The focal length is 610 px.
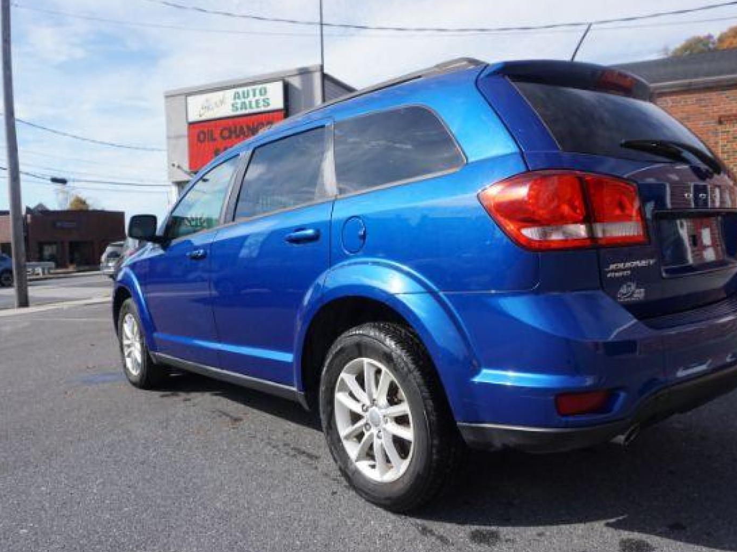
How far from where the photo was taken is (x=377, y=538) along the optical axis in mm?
2371

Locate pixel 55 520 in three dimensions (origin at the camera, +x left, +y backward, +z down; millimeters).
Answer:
(1351, -2673, 1058)

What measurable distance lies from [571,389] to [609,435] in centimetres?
24

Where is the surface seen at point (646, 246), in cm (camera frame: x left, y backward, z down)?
(-103, -225, -11)

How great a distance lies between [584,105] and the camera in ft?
8.26

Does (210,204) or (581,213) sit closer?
(581,213)

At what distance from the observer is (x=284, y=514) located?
2.61 meters

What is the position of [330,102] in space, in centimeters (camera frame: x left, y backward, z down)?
(20, -333, -94)

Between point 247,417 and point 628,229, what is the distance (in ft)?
9.11

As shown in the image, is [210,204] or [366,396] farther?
[210,204]

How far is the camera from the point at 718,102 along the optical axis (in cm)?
1220

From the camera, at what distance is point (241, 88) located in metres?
21.7

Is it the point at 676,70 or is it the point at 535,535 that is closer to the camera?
the point at 535,535

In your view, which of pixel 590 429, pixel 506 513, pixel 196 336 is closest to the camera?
pixel 590 429

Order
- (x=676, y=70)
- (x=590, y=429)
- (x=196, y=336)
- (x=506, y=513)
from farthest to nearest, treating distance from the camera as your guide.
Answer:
(x=676, y=70)
(x=196, y=336)
(x=506, y=513)
(x=590, y=429)

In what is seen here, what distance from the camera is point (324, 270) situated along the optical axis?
281cm

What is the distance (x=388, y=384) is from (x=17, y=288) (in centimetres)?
1497

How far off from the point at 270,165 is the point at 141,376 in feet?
7.62

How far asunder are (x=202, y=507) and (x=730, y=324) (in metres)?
2.35

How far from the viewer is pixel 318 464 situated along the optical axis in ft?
10.4

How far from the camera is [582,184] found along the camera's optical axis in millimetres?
2145

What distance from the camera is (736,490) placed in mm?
2605

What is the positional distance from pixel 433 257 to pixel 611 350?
0.71m
